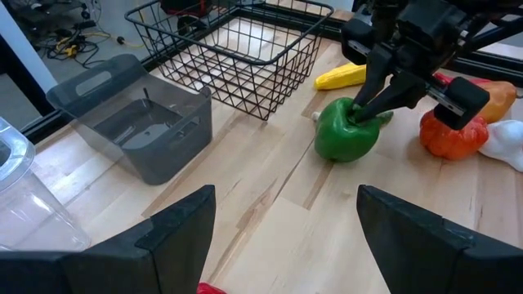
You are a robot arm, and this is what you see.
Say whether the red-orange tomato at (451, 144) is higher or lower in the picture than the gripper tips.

Higher

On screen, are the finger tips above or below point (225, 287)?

Above

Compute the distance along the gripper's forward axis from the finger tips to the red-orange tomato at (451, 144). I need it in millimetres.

About 239mm

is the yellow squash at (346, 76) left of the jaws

No

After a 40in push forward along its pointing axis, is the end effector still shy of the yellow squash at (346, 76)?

No

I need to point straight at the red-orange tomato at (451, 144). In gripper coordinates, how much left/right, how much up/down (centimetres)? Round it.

24cm to the right, 6cm down

